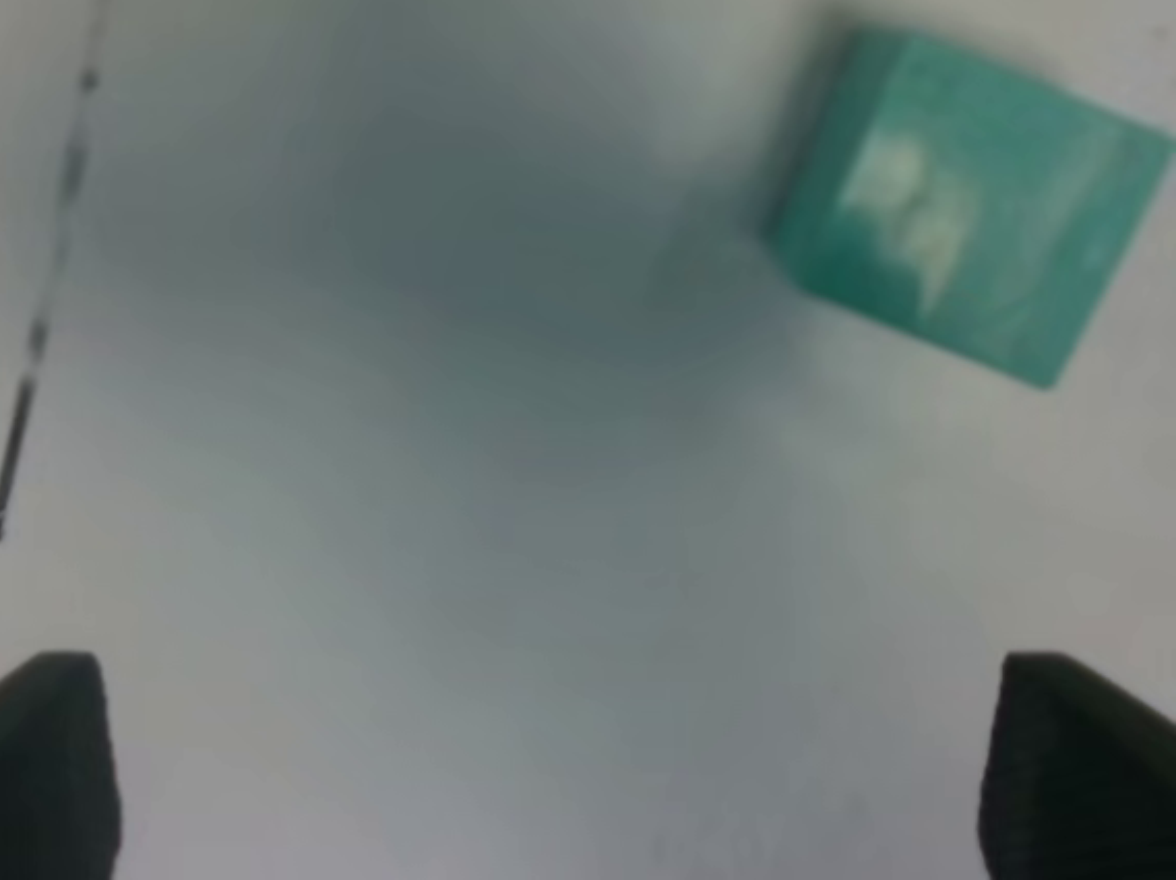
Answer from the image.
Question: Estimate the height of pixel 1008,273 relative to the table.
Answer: Pixel 1008,273 is 3.0 cm above the table.

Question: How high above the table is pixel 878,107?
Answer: Relative to the table, the height of pixel 878,107 is 2.9 cm.

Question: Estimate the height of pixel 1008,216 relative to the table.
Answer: Measured up from the table, pixel 1008,216 is at 3.0 cm.

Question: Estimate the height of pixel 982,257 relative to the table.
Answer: Measured up from the table, pixel 982,257 is at 3.0 cm.

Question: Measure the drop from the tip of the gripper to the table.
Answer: To bring its tips level with the table, the hand must descend 10.6 cm.

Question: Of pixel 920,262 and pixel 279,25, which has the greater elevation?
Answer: Of pixel 920,262 and pixel 279,25, pixel 920,262 is higher.

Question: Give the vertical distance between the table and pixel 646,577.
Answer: Pixel 646,577 is 0.0 cm above the table.

